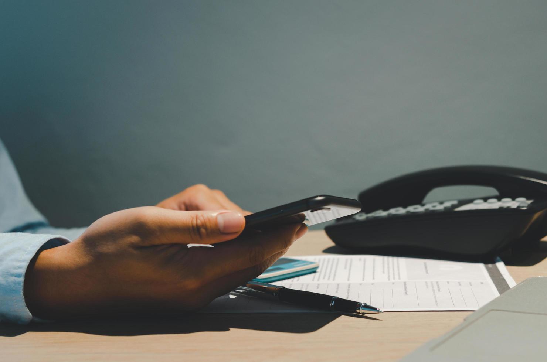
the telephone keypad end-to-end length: 8.0 inches
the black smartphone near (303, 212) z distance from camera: 17.3 inches
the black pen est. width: 0.5 inches
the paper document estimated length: 11.2 inches
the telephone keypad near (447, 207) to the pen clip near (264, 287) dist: 10.4 inches
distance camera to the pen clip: 21.2 inches
